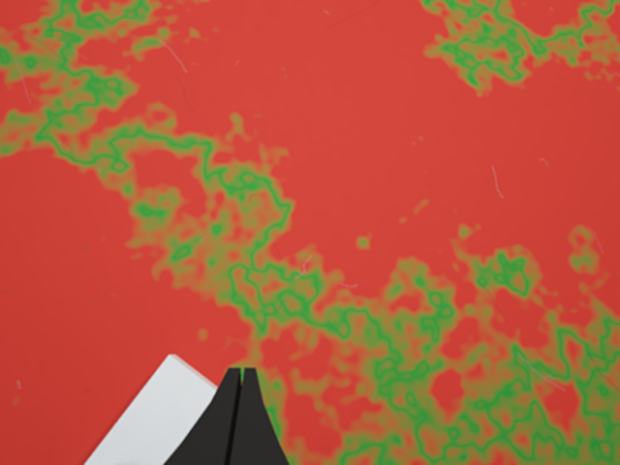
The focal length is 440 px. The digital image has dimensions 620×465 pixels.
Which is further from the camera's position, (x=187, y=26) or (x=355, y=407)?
(x=187, y=26)

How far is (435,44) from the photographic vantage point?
19.6cm

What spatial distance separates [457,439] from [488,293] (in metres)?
0.053

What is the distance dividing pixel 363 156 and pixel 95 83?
10.7 centimetres

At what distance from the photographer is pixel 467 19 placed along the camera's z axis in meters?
0.203

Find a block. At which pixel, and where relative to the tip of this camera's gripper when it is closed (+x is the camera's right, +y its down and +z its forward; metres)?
(157, 417), offset (-0.030, 0.022, 0.033)

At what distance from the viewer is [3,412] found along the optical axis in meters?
0.128

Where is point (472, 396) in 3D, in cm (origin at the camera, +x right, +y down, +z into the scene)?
(5.6, 5.7, 15.8)

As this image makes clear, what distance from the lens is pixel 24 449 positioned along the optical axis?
0.417ft

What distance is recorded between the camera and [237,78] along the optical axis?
17.4cm

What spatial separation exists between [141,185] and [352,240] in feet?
0.261

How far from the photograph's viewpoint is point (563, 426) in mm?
161

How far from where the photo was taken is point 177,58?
0.171 m

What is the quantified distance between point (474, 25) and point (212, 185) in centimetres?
13.9

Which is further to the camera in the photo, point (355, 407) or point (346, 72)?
point (346, 72)

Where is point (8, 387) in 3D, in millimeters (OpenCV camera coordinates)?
(-94, 48, 130)

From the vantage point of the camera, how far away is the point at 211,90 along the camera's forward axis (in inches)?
6.70
